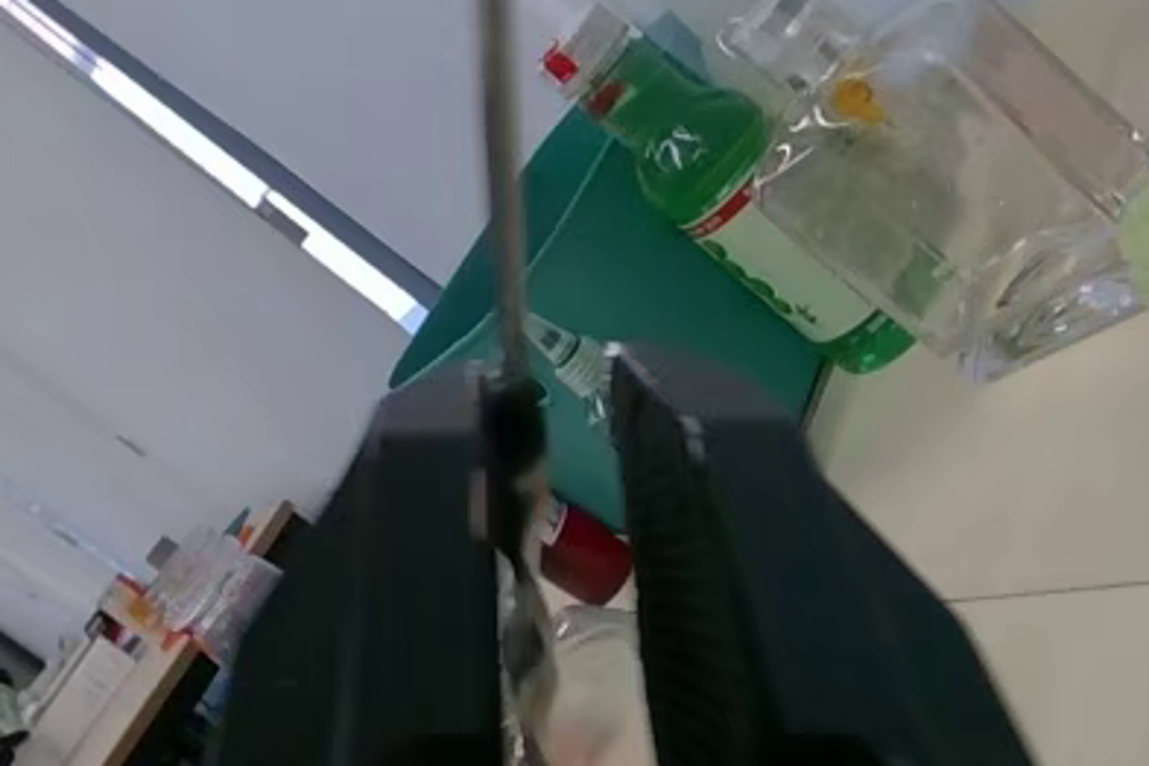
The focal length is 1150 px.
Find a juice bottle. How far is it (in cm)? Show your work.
Pixel: (694, 135)
Edge pixels: (579, 31), (901, 353)
Size in pixels = sqrt((901 - 579)^2 + (353 - 31)^2) = 455 px
True size ≈ 19.3 cm
Distance = focal length * true size / size in pixels = 1150 * 19.3 / 455 = 48.8 cm
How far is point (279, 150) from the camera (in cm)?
132.8
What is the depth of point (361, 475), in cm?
7.6
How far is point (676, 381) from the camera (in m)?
0.083
